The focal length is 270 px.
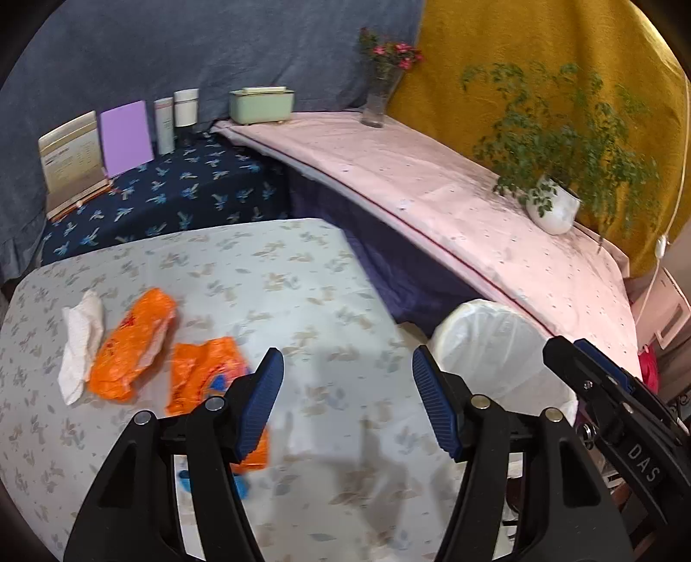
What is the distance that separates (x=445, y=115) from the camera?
34.25 inches

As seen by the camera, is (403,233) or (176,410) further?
(403,233)

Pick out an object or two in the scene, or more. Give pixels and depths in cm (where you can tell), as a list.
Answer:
- orange wrapper (132, 346): 18.8 cm
- leaf-print table (302, 277): 34.1 cm
- purple card (125, 138)
- small blue scrap (186, 480)
- white tissue (80, 342)

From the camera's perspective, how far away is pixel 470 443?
0.197 ft

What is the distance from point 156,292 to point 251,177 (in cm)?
49.6

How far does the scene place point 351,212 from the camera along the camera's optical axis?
0.69 m

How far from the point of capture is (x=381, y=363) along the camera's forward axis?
0.887ft

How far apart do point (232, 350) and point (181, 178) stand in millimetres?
546

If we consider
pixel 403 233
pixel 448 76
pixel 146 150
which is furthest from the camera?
pixel 448 76

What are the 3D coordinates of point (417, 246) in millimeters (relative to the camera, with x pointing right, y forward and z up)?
(119, 432, 57)

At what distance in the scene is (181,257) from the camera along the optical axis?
0.32 meters

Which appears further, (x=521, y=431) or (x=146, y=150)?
(x=146, y=150)

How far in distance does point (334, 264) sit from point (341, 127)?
693 millimetres

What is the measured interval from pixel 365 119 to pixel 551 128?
71.5 cm

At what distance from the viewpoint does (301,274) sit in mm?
345

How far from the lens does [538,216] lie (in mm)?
569

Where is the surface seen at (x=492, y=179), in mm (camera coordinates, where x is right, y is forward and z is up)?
(506, 773, 349)

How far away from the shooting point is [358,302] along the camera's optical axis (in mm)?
328
